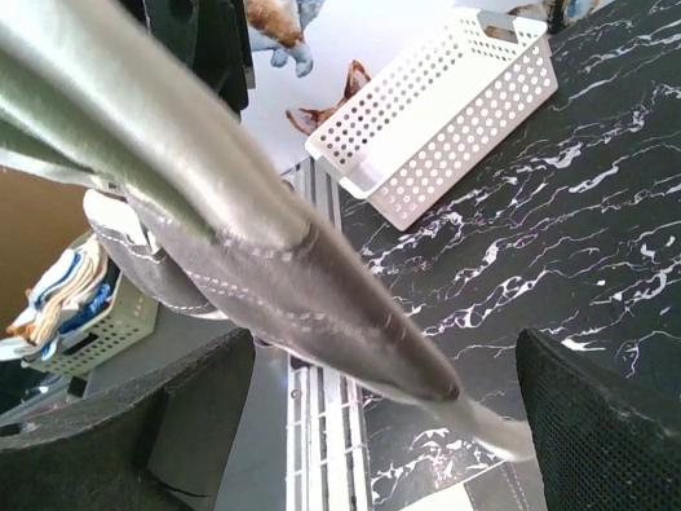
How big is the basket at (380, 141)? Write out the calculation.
Actual size ~ 29.8 cm
Edge pixels: (348, 191), (532, 21)
Size in the image = sqrt((532 - 348)**2 + (191 - 21)**2) = 251 px
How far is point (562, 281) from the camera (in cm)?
47.3
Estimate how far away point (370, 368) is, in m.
0.119
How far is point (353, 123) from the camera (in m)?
0.736
